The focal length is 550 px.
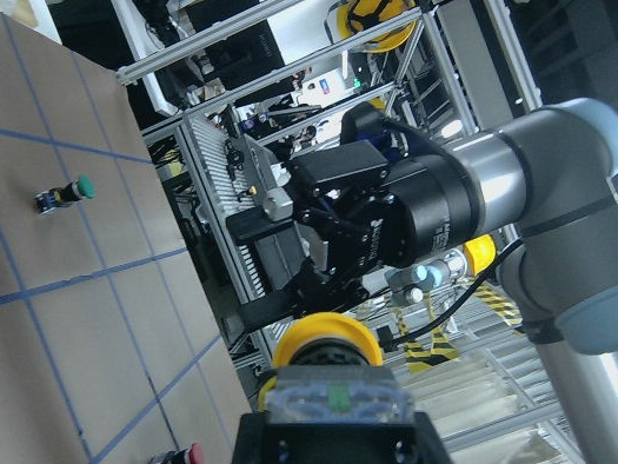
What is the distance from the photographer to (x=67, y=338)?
75.1cm

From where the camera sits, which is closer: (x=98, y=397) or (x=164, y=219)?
(x=98, y=397)

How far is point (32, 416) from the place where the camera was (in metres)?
0.621

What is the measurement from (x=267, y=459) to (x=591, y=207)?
1.180 feet

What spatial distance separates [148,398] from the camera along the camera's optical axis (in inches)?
35.73

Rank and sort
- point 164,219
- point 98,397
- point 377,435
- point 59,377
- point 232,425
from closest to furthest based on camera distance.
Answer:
point 377,435 < point 59,377 < point 98,397 < point 232,425 < point 164,219

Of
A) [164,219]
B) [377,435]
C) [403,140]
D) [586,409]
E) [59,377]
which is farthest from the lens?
[164,219]

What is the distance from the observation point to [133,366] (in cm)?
89.9

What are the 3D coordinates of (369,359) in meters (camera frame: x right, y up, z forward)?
(0.020, -0.043, 0.184)

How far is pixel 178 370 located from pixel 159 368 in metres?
0.084

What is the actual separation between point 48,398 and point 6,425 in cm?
8.6

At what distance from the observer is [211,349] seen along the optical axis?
1.295 m

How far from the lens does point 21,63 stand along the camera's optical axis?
93.0 cm

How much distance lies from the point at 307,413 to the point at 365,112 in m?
0.242

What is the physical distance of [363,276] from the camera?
14.76 inches

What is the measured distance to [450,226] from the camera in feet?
1.179

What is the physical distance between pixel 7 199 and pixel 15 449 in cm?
33.9

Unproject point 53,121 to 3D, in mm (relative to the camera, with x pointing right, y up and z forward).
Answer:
(-455, 196, 963)

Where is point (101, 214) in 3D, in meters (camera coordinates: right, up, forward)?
(-0.386, 0.032, 1.006)

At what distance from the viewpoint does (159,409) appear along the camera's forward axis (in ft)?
3.050

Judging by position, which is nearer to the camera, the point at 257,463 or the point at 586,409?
the point at 257,463

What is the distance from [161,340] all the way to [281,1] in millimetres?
852

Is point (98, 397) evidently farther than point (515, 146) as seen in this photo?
Yes
